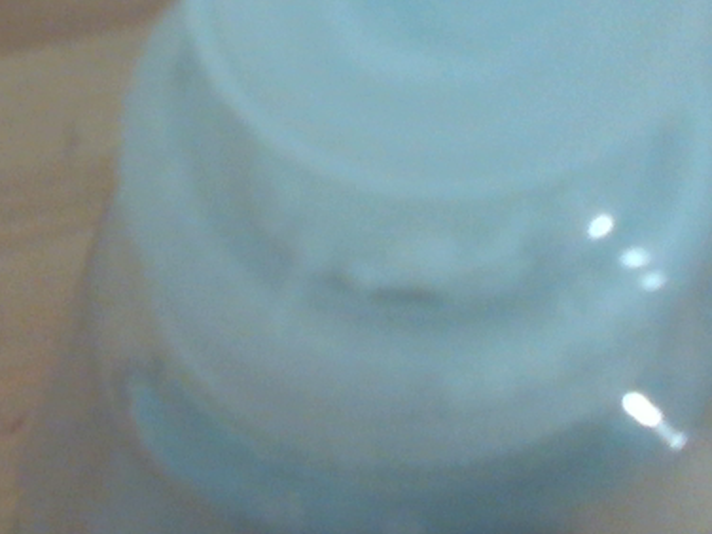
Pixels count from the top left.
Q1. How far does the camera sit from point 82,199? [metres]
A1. ~0.307 m.

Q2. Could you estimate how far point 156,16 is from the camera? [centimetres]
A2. ~32.5 cm.

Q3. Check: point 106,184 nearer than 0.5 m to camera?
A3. Yes.

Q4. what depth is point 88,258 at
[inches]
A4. ~11.8 in.

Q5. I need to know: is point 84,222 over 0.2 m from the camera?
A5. Yes.

